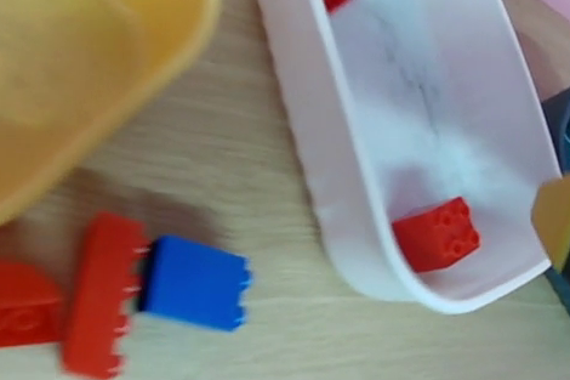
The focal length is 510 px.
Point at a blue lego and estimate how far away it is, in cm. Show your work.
Pixel: (195, 283)
Edge pixels: (189, 322), (207, 245)
Size in the image = sqrt((207 - 189)^2 + (322 - 245)^2) = 79 px
Physical size: about 3.2 cm
Distance from the camera = focal length * physical size / size in the image = 510 * 3.2 / 79 = 20.7 cm
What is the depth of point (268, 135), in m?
0.263
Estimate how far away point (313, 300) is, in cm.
26.3
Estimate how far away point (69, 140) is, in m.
0.198
